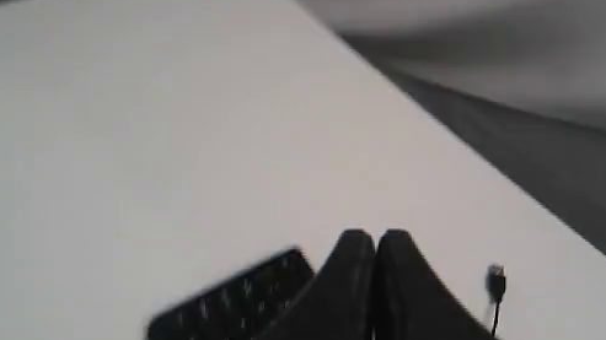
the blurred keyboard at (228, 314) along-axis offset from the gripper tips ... 12.5 inches
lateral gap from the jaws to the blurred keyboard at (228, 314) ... left: 4.4 inches
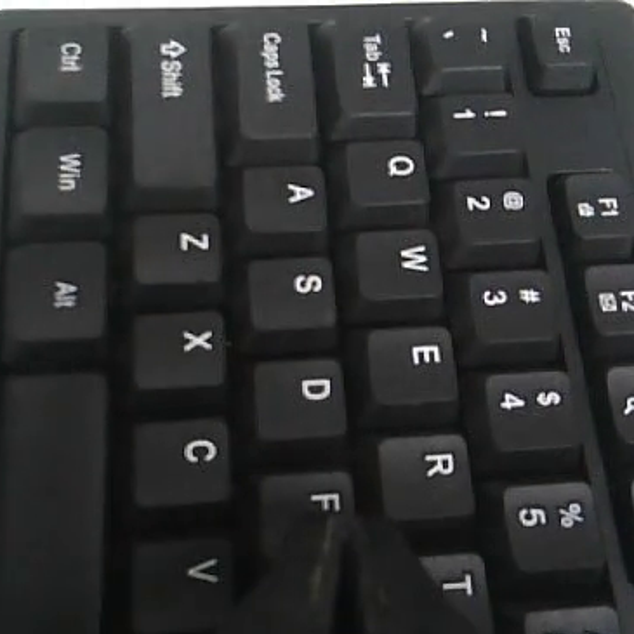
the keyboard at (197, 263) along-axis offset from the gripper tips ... 1.7 inches
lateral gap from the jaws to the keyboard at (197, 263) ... left: 1.0 inches
